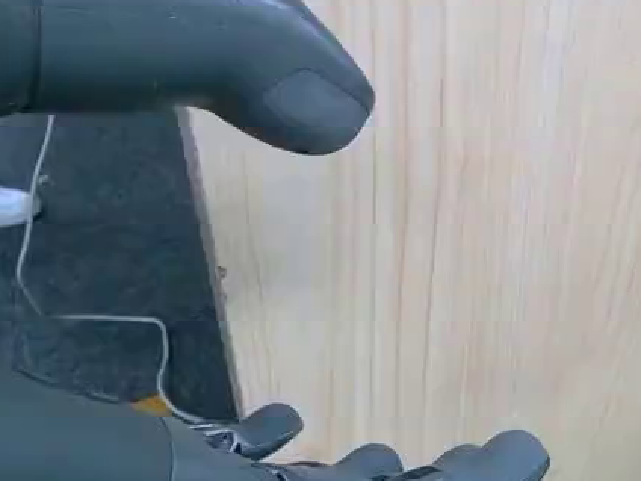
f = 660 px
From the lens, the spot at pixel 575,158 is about 26 centimetres away.
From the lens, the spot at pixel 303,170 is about 21 centimetres away.
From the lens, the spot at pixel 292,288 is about 23 centimetres away.
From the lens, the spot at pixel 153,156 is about 129 centimetres away.
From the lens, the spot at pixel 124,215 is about 116 centimetres away.
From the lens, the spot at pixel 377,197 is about 23 centimetres away.
